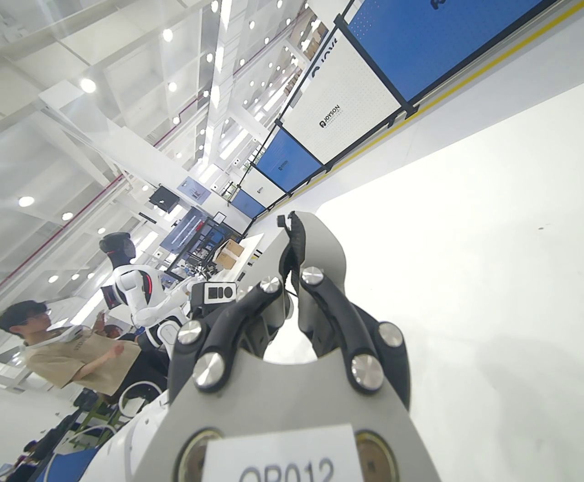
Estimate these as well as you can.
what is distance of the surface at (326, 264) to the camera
Around 0.099 m.

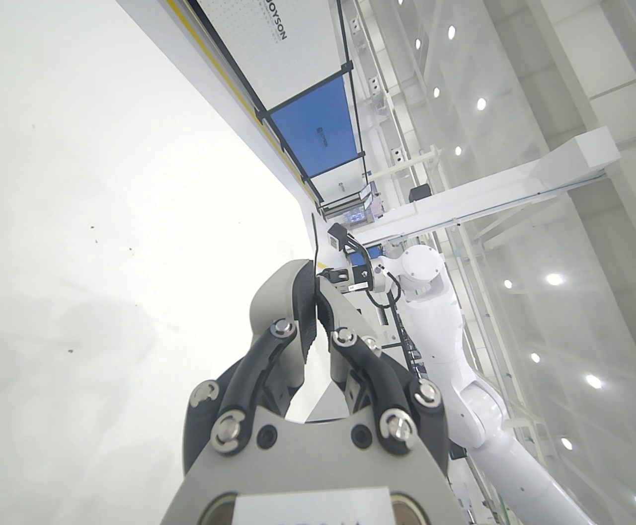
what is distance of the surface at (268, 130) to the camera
Around 2.483 m.

